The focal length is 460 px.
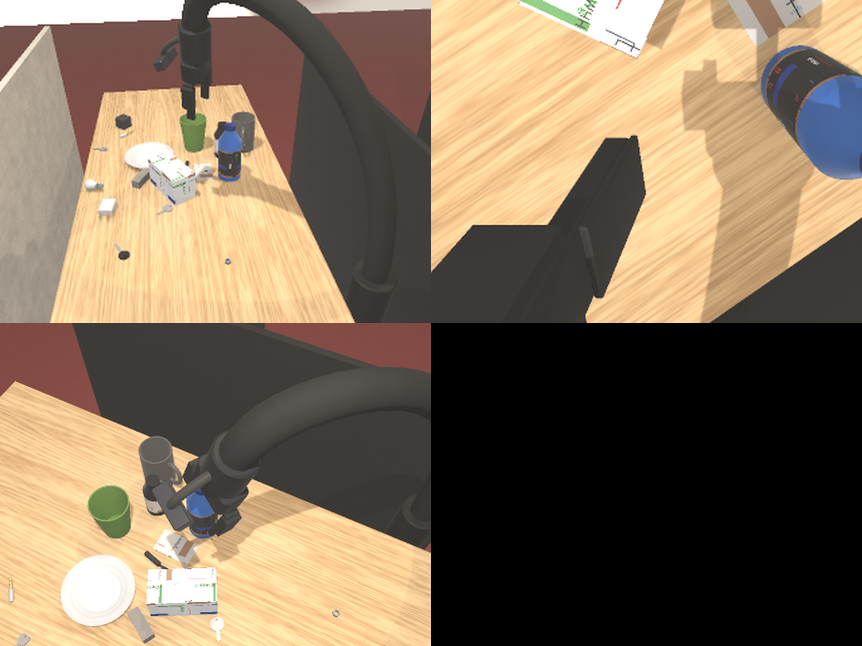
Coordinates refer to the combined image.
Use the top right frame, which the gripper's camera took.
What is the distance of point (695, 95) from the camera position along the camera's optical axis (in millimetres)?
376

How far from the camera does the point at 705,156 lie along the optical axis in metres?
0.399

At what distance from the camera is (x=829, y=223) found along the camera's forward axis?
432mm

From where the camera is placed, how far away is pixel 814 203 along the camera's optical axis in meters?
0.421

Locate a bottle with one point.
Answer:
[837, 117]

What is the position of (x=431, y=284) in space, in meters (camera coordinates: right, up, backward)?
(-0.033, -0.019, -0.089)

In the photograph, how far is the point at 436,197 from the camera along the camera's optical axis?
0.412 m

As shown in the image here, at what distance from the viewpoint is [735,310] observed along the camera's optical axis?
86.2cm

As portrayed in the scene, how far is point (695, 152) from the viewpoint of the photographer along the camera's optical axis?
0.398 m

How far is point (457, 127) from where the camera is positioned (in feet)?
1.272

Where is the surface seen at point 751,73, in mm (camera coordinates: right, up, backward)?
(87, 73, -368)
